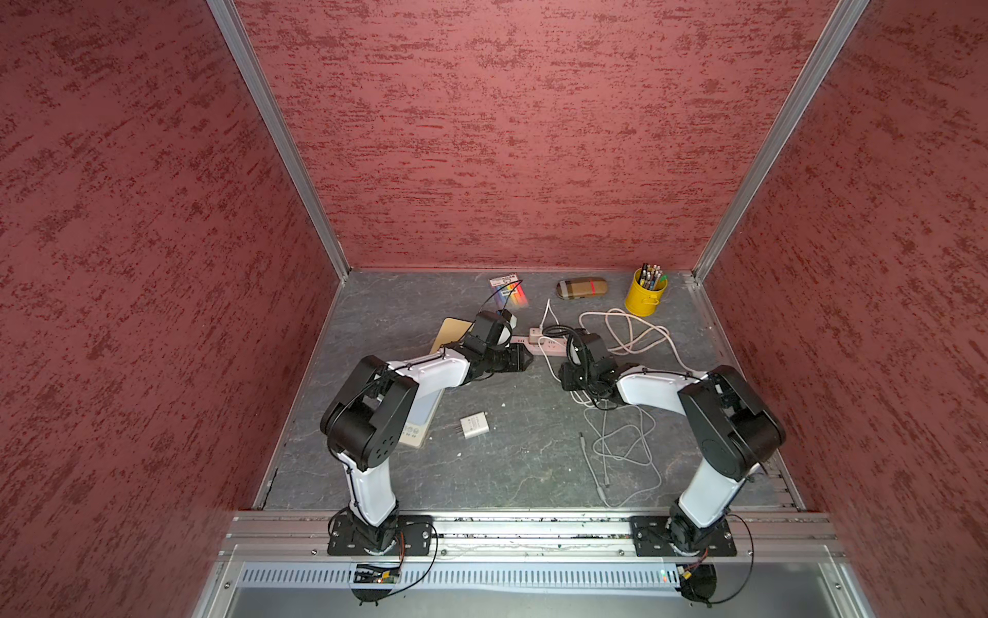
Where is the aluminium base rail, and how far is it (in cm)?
(286, 567), 99.3 cm
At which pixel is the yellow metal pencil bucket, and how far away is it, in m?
(640, 301), 1.070 m
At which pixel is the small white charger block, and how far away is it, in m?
(475, 424), 0.882 m
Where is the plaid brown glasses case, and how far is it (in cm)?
(566, 289), 114.3 cm
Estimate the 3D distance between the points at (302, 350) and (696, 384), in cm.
97.8
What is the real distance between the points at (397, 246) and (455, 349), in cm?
61.5
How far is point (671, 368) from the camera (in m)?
1.008
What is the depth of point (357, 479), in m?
0.550
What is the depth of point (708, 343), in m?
1.068
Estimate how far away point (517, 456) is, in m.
0.859
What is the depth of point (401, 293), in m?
1.176
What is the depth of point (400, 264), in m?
1.258
